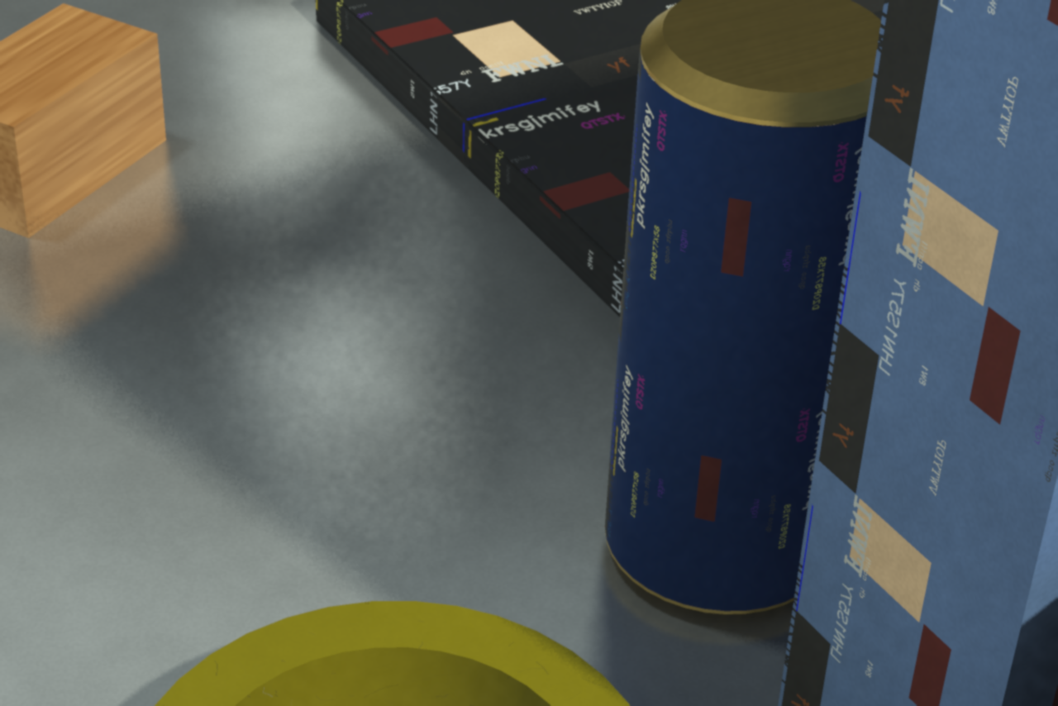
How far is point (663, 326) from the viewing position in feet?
1.391

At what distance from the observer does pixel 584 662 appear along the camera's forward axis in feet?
1.378

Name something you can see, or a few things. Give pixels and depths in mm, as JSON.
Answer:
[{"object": "can", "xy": [732, 291], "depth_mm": 410}]

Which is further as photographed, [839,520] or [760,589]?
[760,589]

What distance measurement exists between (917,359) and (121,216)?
31.7 centimetres

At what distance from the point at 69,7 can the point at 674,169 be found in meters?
0.273

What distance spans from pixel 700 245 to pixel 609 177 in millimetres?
181

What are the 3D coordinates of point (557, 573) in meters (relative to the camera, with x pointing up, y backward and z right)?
(-0.050, -0.476, 0.007)

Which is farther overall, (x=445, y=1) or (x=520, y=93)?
(x=445, y=1)

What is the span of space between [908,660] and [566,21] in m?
0.345

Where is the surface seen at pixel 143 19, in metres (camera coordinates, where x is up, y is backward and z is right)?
(0.109, -0.682, -0.126)

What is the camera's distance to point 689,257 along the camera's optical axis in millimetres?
410

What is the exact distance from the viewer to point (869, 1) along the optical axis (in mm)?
676

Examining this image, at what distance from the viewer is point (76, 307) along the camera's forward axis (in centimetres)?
55.2

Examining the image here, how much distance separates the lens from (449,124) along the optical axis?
61.7 centimetres

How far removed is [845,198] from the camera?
400mm

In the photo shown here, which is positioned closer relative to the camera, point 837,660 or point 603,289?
point 837,660

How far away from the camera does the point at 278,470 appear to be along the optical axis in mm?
502
